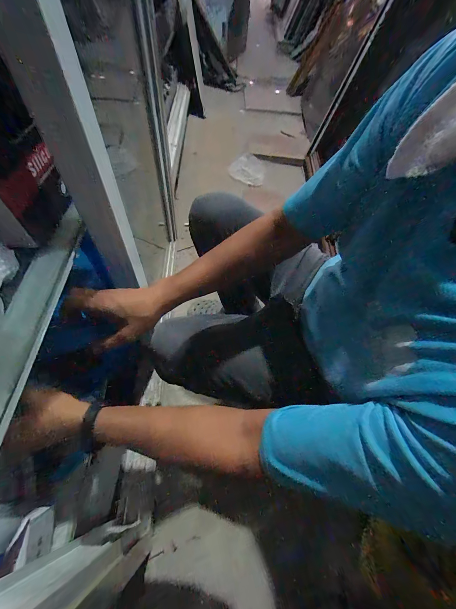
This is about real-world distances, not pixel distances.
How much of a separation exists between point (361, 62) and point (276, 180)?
63.8cm

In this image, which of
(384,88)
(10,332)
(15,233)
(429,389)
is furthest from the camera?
(384,88)

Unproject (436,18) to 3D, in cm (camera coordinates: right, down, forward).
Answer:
(98.2, -134.3, 118.8)

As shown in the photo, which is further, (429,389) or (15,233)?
(15,233)

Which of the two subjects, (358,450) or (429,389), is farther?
(358,450)

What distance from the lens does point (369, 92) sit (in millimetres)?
1372

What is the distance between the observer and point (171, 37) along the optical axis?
67.30 inches

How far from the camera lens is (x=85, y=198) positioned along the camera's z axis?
0.41 metres

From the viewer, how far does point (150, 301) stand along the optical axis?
0.39m

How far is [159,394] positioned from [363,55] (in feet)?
5.75

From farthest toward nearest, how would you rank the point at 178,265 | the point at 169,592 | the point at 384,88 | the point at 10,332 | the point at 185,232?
the point at 384,88, the point at 185,232, the point at 178,265, the point at 169,592, the point at 10,332

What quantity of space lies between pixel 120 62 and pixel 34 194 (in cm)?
69.8

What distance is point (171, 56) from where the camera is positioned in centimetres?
175.7

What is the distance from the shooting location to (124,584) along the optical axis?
54.8 centimetres

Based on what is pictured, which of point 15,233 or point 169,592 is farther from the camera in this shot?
point 169,592

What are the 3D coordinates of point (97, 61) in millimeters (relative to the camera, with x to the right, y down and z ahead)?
(-369, -685, 713)

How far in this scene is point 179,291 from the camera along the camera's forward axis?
0.40m

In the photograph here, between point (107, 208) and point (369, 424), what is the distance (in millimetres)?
482

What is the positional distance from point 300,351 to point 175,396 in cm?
45.4

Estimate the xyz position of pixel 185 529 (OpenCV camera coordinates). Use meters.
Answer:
(-0.106, 0.564, 0.635)

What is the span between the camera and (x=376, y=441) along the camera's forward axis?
0.20 metres

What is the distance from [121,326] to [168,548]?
604mm

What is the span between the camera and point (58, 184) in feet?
1.25
